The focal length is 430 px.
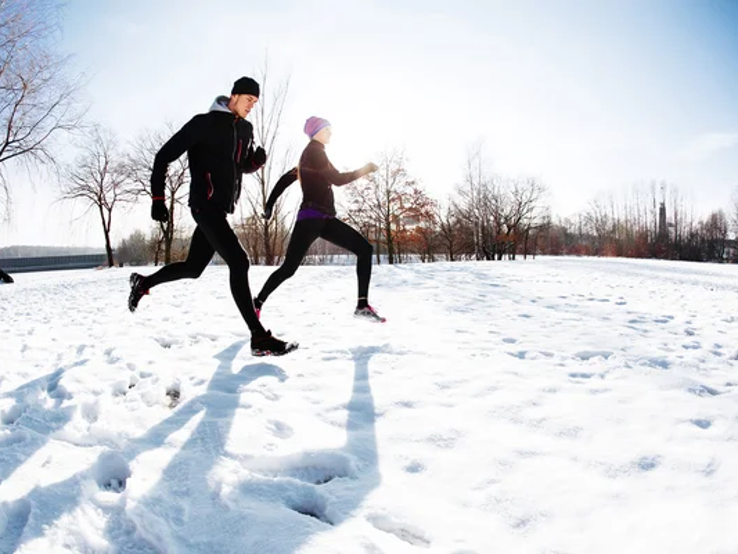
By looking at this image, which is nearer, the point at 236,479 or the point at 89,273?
the point at 236,479

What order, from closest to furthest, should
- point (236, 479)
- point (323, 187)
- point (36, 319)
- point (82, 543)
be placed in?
point (82, 543) < point (236, 479) < point (323, 187) < point (36, 319)

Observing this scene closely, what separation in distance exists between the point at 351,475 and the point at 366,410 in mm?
557

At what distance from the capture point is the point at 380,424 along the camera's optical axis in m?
2.00

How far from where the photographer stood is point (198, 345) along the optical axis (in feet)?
11.4

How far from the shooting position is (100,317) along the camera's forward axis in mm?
4864

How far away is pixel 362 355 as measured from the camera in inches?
123

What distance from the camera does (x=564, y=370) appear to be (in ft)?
8.85

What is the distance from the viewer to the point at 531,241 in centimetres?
5859

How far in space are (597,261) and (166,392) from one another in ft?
59.6

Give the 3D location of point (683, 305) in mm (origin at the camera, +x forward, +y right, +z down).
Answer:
(5610, 4005, 361)

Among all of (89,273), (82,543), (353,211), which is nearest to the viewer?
(82,543)

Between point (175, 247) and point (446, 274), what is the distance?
1445 inches

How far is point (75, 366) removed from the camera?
287 cm

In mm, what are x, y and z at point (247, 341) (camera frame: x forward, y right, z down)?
(3674, -1067, 561)

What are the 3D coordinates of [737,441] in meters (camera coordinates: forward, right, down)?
(1.79, 1.49, 0.67)

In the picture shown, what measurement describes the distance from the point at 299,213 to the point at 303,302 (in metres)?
1.83

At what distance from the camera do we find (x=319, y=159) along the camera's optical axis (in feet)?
13.4

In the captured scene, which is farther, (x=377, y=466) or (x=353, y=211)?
(x=353, y=211)

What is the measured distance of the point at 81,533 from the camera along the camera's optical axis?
1227 millimetres

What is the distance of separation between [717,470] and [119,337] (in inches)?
162

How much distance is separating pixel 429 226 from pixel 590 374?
28.8 meters

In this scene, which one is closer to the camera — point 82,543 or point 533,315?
point 82,543
